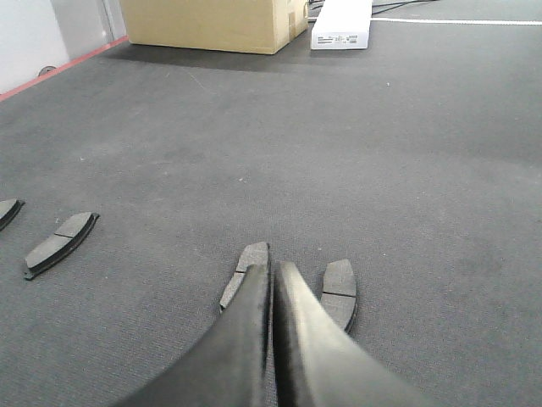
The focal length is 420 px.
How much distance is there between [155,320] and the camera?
0.412 metres

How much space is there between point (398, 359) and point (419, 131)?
16.67 inches

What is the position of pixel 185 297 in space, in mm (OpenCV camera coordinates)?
(-88, 111, 432)

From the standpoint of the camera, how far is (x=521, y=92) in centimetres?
77.6

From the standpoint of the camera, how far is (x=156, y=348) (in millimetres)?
387

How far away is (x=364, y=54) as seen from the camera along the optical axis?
1.005 meters

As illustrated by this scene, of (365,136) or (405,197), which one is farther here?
(365,136)

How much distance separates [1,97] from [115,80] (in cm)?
25.1

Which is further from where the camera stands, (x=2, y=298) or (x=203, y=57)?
(x=203, y=57)

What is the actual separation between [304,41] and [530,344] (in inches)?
36.48

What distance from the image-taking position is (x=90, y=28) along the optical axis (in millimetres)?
1218

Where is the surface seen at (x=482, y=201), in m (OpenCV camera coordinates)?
(0.263, 0.015, 0.524)

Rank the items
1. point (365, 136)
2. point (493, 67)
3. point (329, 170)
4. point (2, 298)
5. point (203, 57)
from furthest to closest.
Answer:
point (203, 57), point (493, 67), point (365, 136), point (329, 170), point (2, 298)

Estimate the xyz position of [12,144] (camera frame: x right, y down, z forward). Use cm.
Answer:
(-45.7, -8.0, 74.5)

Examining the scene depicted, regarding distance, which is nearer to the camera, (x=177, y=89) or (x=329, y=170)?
(x=329, y=170)

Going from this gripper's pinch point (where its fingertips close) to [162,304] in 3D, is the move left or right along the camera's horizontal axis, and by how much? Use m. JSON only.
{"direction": "left", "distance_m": 0.111}

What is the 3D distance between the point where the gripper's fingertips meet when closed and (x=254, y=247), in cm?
35.1

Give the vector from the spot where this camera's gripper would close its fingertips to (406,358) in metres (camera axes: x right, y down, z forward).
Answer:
(0.116, 0.115, 0.240)

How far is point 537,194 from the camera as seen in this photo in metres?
0.528

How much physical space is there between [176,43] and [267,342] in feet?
3.774

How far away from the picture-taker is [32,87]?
0.979m

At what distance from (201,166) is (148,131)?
17.2 cm

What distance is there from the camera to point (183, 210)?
55.1 centimetres

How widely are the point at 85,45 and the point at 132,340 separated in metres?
1.060

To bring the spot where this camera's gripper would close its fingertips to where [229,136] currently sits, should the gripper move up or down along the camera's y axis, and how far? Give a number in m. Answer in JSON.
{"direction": "up", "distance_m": 0.120}

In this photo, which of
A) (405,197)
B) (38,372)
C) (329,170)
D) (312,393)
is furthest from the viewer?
(329,170)

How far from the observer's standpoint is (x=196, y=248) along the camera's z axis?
49.1 cm
